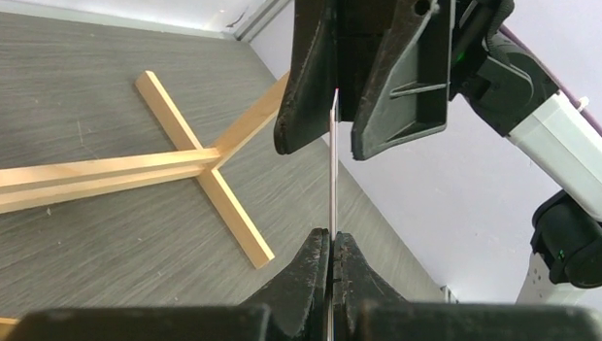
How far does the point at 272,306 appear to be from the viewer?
7.9 centimetres

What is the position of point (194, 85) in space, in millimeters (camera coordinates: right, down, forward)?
(-154, -124, 637)

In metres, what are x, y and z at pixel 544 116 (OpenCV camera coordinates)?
(0.199, -0.045, 0.327)

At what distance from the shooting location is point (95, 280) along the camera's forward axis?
0.335m

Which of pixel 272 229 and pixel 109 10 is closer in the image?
pixel 272 229

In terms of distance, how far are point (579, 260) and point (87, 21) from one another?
630 millimetres

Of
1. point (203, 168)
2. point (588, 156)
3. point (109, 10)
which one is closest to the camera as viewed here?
point (588, 156)

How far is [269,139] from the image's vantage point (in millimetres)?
717

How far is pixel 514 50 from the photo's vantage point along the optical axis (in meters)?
0.299

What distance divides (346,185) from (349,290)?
77.9 centimetres

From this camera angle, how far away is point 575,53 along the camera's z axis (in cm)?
74.2

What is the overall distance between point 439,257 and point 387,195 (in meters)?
0.185

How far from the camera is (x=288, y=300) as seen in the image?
82 mm

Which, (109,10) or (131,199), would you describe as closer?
(131,199)

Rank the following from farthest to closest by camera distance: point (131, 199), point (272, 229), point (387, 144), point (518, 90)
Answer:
point (272, 229), point (131, 199), point (518, 90), point (387, 144)

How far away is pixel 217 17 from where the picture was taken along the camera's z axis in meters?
0.825

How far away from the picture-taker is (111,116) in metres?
0.465

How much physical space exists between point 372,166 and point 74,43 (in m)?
0.606

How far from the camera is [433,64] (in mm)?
214

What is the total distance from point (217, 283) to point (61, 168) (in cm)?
18.1

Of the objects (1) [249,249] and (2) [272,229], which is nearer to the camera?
(1) [249,249]

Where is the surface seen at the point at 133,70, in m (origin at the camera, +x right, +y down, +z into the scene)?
(-0.208, -0.125, 0.549)
